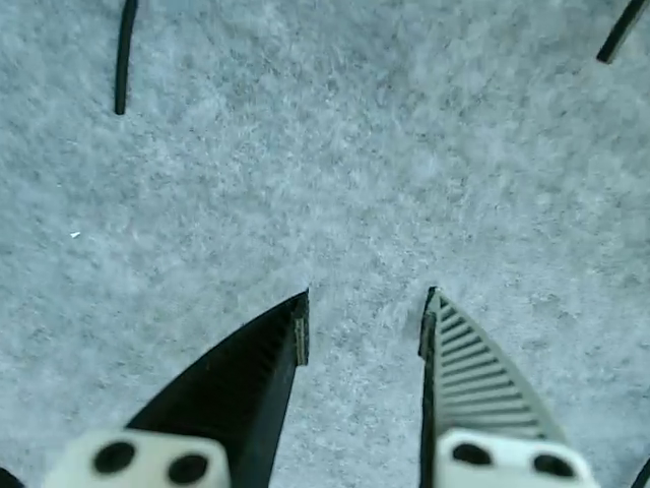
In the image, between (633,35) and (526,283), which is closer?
(633,35)

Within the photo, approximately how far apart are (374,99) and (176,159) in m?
0.069

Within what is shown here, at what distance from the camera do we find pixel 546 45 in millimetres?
127

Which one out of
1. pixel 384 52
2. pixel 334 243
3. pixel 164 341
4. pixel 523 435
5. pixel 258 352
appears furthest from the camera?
pixel 164 341

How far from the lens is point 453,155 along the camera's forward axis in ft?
0.478

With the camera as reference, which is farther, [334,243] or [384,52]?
[334,243]

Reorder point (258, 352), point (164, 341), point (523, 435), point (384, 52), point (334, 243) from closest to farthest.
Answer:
point (523, 435), point (258, 352), point (384, 52), point (334, 243), point (164, 341)

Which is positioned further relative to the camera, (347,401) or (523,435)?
(347,401)

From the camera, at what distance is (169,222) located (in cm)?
16.9

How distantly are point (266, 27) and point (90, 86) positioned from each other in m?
0.060

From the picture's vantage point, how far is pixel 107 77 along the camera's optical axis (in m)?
0.144

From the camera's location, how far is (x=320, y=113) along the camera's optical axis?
0.143 metres

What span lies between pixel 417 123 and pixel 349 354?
10.2cm

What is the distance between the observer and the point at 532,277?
0.549ft

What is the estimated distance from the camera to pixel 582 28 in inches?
4.88

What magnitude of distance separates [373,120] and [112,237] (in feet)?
0.354

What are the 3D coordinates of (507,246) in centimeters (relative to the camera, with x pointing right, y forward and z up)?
(6.4, 16.1, 0.0)

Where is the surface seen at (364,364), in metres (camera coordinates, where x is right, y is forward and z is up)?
(0.017, 0.199, -0.052)

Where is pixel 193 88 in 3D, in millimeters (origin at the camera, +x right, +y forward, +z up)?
(-41, 143, 48)

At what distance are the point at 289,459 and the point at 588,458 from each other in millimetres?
147

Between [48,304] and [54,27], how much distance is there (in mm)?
115

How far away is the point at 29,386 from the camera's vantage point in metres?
0.228

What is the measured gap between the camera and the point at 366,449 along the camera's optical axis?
9.19 inches
